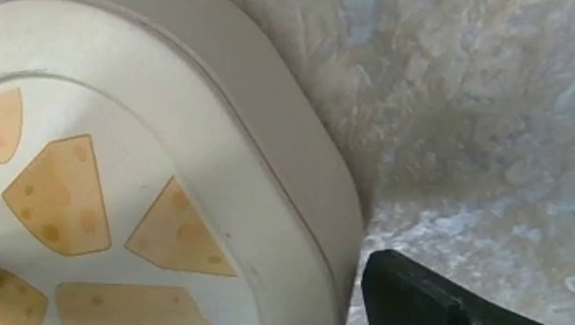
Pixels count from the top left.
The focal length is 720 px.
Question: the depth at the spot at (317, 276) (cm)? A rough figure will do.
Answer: 13 cm.

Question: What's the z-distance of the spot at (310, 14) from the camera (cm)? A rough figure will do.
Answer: 16 cm.

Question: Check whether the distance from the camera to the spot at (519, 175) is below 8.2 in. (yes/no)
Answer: Yes.

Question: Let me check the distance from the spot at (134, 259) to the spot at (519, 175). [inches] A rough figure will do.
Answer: 3 in.

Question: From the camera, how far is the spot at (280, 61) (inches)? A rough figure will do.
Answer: 6 in.

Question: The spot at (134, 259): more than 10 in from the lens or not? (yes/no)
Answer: No.

